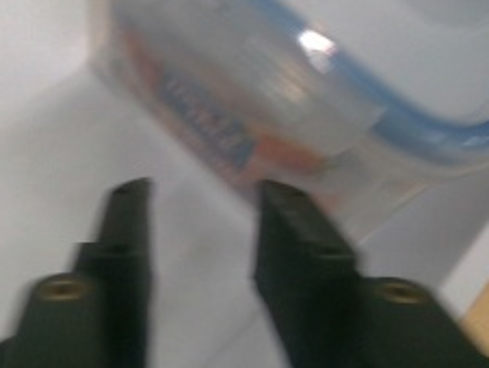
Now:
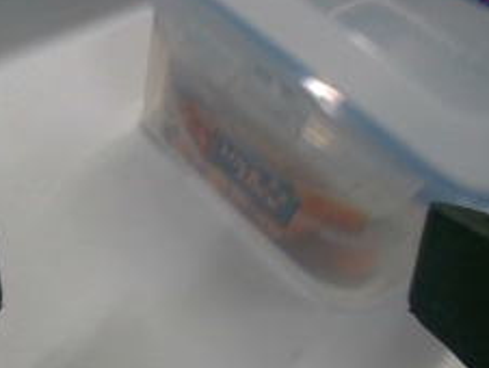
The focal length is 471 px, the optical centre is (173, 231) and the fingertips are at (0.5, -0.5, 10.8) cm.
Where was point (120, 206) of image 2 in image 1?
[61, 155]
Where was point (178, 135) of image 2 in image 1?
[125, 71]
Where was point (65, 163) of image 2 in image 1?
[2, 109]
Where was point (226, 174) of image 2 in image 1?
[177, 113]
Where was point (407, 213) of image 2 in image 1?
[368, 151]
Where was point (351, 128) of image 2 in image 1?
[294, 52]
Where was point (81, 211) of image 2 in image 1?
[17, 161]
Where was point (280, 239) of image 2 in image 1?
[238, 185]
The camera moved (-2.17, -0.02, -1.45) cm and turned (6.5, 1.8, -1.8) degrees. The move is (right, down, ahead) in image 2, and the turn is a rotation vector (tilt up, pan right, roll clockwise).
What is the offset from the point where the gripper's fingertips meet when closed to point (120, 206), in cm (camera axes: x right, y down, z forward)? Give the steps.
In image 1: (61, 155)
Lens distortion: small
With the camera's turn undone = (61, 155) rotated by (-6.5, -1.8, 1.8) degrees = (48, 205)
Disparity in x = 48 - 120 = -72 px
Pixels from centre = 48 - 173 = -125 px
Depth = (focal length * move right - pixels from centre * move ahead) / disparity = (471 * (-2.17) - (-125) * (-1.45)) / (-72) = (-1022.07 - 181.25) / (-72) = -1203.32 / (-72) = 16.7 cm
Right of the camera = (x - centre x) * depth / focal length = (120 - 173) * 16.7 / 471 = -1.9 cm
Down from the camera = (y - centre y) * depth / focal length = (206 - 231) * 16.7 / 471 = -0.9 cm
From the fingertips = (right, down, depth) - fingertips = (-1.9, -0.9, 16.7) - (0.5, -0.5, 10.8) = (-2.4, -0.4, 5.9) cm
If I closed now, would that point be between the fingertips? no
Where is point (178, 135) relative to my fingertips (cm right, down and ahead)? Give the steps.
In image 1: (125, 71)
Lens distortion: small
With the camera's turn undone = (125, 71) rotated by (-6.5, -1.8, 1.8) degrees = (116, 127)
Disparity in x = 116 - 178 = -62 px
Pixels from centre = 116 - 173 = -57 px
Depth = (focal length * move right - pixels from centre * move ahead) / disparity = (471 * (-2.17) - (-57) * (-1.45)) / (-62) = (-1022.07 - 82.65) / (-62) = -1104.72 / (-62) = 17.8 cm
Right of the camera = (x - centre x) * depth / focal length = (178 - 173) * 17.8 / 471 = 0.2 cm
Down from the camera = (y - centre y) * depth / focal length = (135 - 231) * 17.8 / 471 = -3.6 cm
From the fingertips = (right, down, depth) - fingertips = (0.2, -3.6, 17.8) - (0.5, -0.5, 10.8) = (-0.3, -3.1, 7.0) cm
If I closed now, would that point be between the fingertips? no
